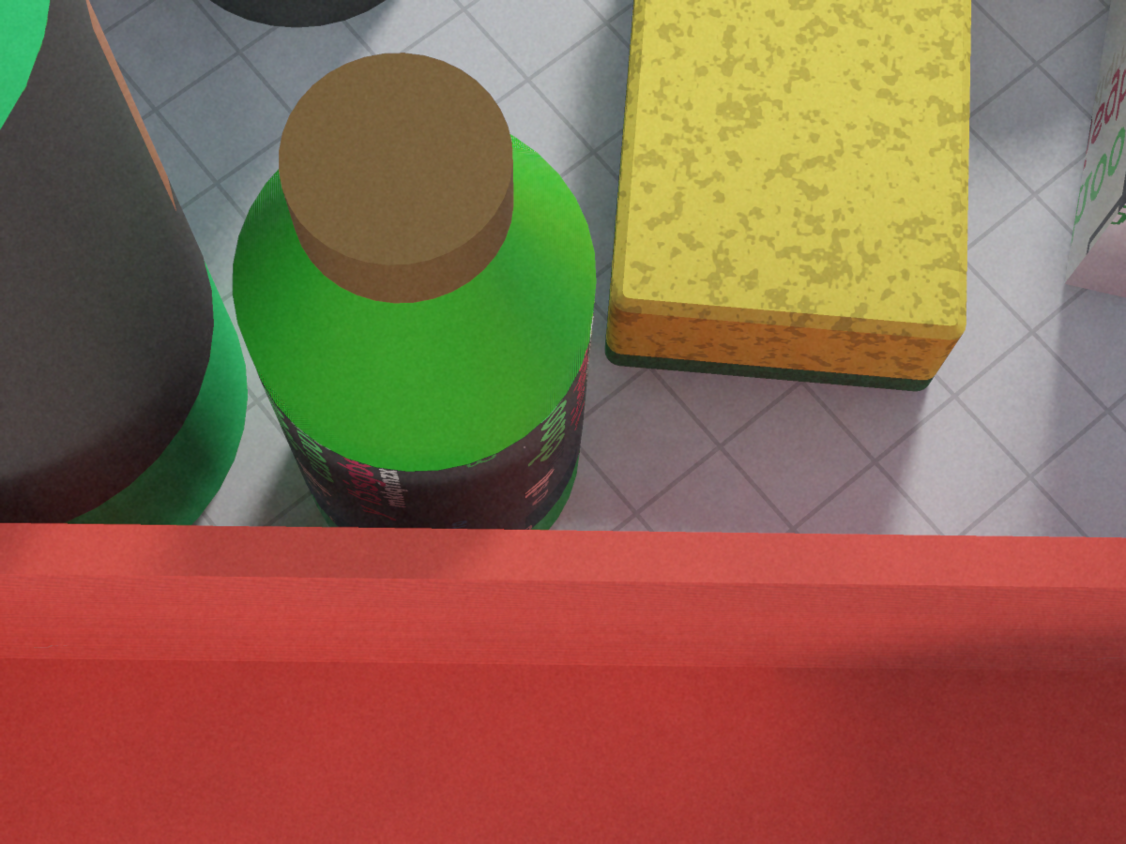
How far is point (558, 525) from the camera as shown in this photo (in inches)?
13.40

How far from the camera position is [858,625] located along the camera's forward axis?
290mm

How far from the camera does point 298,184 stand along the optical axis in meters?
0.223

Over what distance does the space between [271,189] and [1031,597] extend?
0.130m

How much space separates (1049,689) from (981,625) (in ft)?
0.157

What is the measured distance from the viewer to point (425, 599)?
10.79 inches

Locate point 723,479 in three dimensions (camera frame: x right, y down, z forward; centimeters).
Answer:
(3.2, 1.1, 34.4)

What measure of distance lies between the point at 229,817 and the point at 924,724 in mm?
129

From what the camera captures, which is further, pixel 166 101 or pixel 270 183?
pixel 166 101

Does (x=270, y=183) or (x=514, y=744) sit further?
(x=514, y=744)

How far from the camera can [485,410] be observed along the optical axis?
251 mm

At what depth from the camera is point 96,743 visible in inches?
12.72

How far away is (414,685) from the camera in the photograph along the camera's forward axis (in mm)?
327

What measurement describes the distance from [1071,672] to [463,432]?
14.2 centimetres

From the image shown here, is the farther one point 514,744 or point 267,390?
point 514,744

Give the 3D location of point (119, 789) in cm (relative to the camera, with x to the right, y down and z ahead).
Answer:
(-8.1, 6.7, 32.1)

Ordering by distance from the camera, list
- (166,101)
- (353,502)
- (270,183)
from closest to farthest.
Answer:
(270,183), (353,502), (166,101)

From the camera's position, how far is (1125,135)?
33.3cm

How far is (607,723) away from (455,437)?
94 millimetres

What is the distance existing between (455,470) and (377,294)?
0.146 ft

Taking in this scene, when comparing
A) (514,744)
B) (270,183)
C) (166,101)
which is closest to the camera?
(270,183)

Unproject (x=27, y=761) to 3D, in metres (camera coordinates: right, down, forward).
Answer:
(-0.098, 0.062, 0.322)

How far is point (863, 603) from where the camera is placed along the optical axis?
0.899ft
